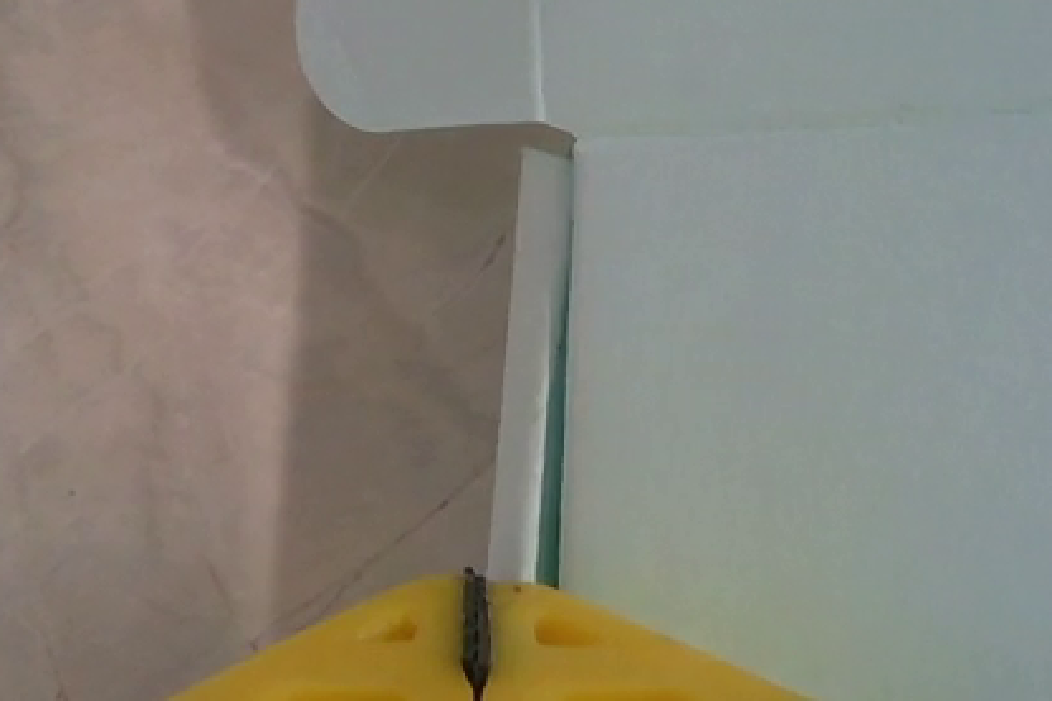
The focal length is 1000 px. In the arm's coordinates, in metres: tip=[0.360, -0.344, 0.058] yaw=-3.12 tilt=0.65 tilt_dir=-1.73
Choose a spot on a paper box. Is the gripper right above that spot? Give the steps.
Paper box: pixel (919, 464)
Going straight down, the gripper lands at: (442, 585)
Offset right in the image ≈ 0.035 m
Offset up in the image ≈ 0.015 m
Image right, in the arm's axes = (cos(yaw), sin(yaw)) = (cos(-3.12), sin(-3.12)) = (-1.000, -0.022)
Image up, in the arm's axes = (-sin(yaw), cos(yaw)) = (0.022, -1.000)
Move = offset right × image right + offset up × image up = 0.035 × (-1.000, -0.022) + 0.015 × (0.022, -1.000) = (-0.035, -0.016) m
Target = tip + move = (0.360, -0.344) + (-0.035, -0.016) = (0.325, -0.360) m
Length of the move = √((-0.035)² + (-0.016)²) = 0.038 m
Lined up (within 0.02 m)? 0.038 ≥ 0.02, so no
